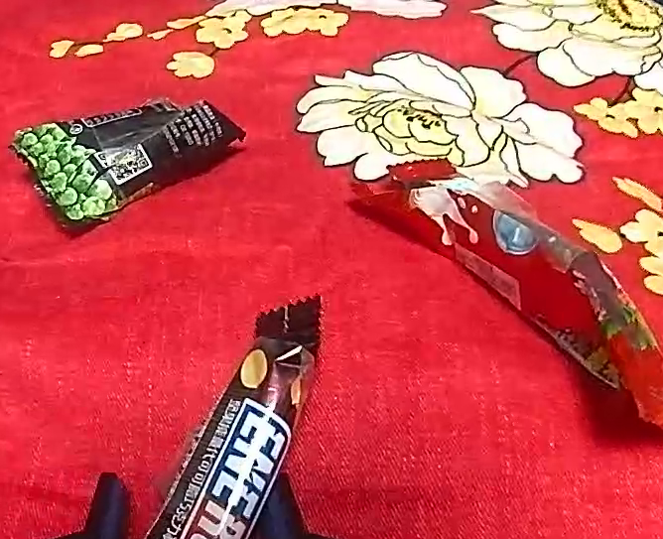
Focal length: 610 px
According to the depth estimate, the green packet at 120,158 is 18 cm from the camera.
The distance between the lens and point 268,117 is 23 cm.
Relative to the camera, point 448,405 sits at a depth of 12 cm.
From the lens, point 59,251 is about 17 cm away.
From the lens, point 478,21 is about 29 cm away.
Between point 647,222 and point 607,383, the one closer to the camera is point 607,383.
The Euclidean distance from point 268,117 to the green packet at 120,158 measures 7 cm.
